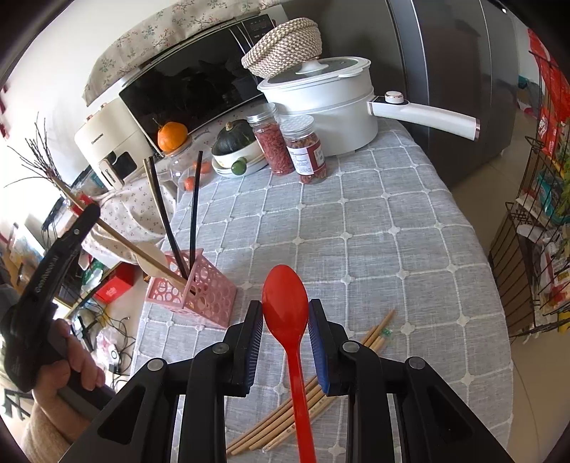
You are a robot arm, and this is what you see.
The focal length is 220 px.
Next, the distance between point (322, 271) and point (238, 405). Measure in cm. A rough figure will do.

21 cm

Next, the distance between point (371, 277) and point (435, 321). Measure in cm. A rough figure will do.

10 cm

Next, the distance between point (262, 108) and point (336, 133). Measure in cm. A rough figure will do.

14 cm

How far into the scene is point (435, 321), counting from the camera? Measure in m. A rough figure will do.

0.20 m

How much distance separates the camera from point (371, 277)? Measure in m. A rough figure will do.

0.26 m

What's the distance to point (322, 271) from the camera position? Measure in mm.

288 mm

